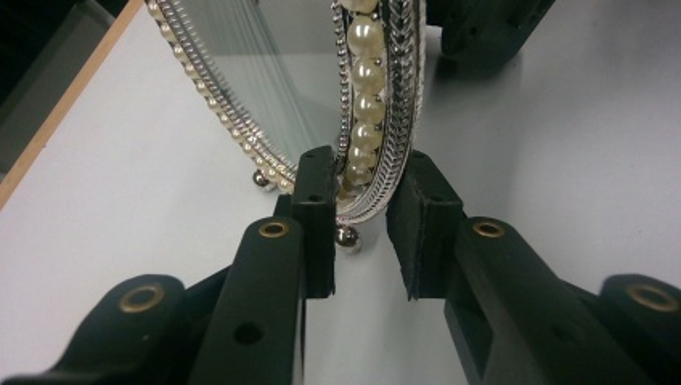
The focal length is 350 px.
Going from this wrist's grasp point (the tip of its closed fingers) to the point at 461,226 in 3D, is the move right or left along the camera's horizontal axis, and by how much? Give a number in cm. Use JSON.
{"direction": "right", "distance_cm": 2.2}

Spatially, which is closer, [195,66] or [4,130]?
[195,66]

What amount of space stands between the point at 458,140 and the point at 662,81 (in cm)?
7.0

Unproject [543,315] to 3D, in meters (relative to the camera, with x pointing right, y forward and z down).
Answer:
(0.031, 0.054, 0.019)

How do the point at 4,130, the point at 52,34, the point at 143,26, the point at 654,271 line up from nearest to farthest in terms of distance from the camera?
the point at 654,271 < the point at 143,26 < the point at 4,130 < the point at 52,34

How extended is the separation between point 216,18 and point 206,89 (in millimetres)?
31

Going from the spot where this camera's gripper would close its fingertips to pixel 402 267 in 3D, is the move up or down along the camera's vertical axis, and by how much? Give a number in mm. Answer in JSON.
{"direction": "down", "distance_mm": 25}

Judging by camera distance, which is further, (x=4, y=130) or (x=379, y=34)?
(x=4, y=130)

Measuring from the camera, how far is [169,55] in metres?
0.283

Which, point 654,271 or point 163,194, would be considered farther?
point 163,194

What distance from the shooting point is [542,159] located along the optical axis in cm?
12.7

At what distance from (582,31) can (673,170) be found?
0.069 meters

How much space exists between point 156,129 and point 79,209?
76 millimetres

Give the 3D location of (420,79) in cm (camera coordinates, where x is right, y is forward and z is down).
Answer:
(1.8, 7.8, -2.5)

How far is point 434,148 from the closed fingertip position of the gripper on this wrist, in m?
0.055

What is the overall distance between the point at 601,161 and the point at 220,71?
0.144 m

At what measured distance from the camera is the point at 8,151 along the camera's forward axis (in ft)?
4.304

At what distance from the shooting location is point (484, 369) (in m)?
0.067

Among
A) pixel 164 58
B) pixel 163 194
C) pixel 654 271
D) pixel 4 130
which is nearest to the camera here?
pixel 654 271

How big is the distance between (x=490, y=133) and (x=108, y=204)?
0.230 metres

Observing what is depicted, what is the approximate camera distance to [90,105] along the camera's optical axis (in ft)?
0.993

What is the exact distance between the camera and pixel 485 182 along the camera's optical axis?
132 mm

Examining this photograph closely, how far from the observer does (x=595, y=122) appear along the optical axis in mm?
125

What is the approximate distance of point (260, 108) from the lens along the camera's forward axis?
0.470 ft

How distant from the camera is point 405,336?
12.0cm

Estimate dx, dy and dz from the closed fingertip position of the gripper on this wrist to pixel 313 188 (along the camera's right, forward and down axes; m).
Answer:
(-0.011, -0.021, 0.004)

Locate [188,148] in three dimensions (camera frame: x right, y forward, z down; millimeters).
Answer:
(-94, 216, -28)
